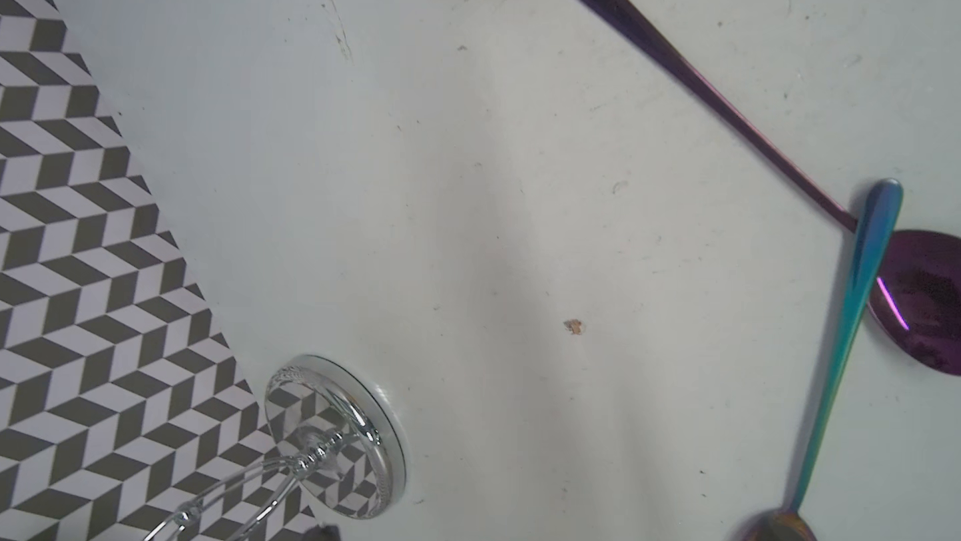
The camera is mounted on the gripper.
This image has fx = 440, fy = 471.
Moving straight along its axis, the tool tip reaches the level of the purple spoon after 7.7 centimeters.
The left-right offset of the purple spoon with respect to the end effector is 15.2 centimeters right.
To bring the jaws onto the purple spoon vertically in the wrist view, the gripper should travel 0.9 centimeters up.
